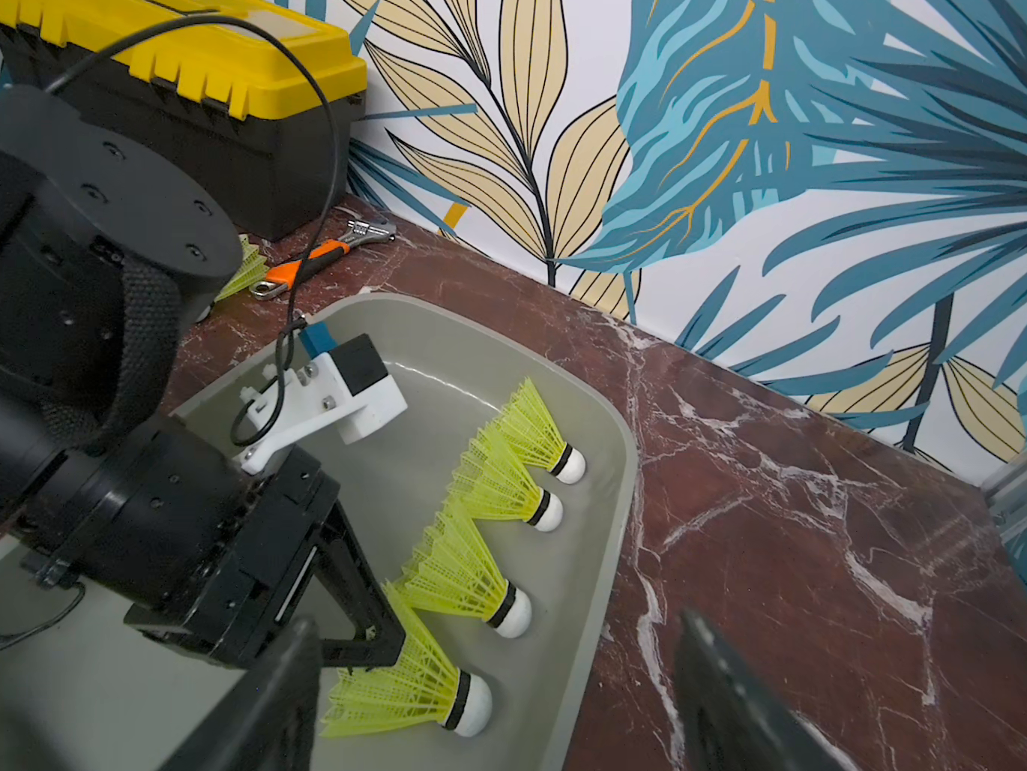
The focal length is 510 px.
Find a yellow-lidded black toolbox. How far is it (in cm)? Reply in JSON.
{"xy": [200, 92], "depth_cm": 44.4}
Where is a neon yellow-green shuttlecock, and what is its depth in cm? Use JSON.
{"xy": [495, 490], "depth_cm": 33.0}
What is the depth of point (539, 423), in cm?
38.1
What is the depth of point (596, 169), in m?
0.565
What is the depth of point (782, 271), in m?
0.539
